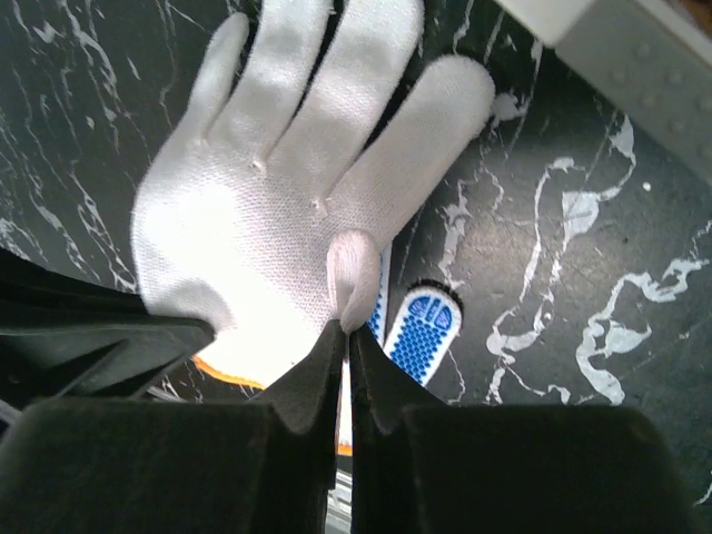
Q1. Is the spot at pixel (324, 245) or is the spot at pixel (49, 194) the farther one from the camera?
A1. spot at pixel (49, 194)

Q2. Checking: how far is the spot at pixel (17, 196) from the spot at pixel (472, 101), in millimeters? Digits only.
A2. 364

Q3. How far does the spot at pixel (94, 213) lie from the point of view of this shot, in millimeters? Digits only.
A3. 307

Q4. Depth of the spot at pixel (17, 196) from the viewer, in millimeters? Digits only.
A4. 342

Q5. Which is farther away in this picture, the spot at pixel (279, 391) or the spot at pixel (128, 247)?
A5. spot at pixel (128, 247)

